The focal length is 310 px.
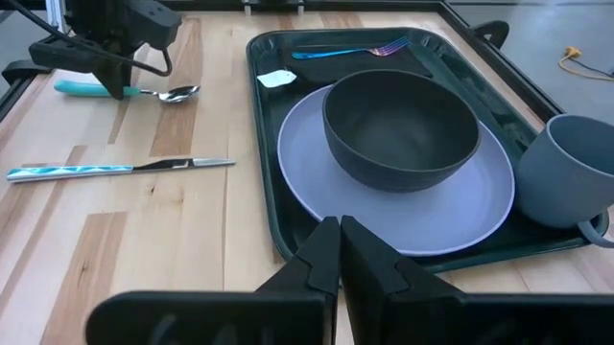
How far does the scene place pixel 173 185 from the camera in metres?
0.331

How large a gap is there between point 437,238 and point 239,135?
0.252 metres

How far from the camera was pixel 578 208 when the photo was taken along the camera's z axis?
282mm

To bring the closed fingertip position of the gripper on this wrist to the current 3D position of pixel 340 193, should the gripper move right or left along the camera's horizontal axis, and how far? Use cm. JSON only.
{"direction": "right", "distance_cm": 2.3}

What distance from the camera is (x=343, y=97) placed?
332 millimetres

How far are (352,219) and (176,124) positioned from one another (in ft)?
1.162

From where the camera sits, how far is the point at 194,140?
0.378 metres

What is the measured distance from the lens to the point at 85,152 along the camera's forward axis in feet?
1.165

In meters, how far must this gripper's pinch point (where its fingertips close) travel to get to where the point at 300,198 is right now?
0.176

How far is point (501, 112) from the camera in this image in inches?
16.99

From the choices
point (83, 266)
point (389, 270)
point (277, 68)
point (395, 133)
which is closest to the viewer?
point (389, 270)

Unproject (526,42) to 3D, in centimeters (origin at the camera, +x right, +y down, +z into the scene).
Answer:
(183.0, -111.2, 259.2)

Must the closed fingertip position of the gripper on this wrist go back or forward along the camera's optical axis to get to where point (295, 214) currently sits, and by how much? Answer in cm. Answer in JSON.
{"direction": "forward", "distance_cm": 19.8}

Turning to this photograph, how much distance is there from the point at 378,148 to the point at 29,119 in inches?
16.90

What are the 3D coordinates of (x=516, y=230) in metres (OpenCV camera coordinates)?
(0.210, 0.056, 0.312)

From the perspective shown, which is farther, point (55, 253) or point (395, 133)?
point (395, 133)

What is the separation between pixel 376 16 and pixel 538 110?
36.3cm

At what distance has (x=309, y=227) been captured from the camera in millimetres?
299

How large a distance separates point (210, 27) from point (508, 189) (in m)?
0.545

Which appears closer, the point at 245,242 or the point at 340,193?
the point at 245,242

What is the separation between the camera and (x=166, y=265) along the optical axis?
0.273 meters

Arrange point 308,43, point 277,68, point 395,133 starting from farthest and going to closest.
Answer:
point 308,43
point 277,68
point 395,133

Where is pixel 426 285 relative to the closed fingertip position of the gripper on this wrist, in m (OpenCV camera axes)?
(0.013, 0.003, -0.048)

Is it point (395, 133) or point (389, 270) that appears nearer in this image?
point (389, 270)

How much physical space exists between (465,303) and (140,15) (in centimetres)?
41.4

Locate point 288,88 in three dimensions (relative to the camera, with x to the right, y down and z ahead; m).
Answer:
(-0.028, -0.123, 0.444)

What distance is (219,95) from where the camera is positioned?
1.440 feet
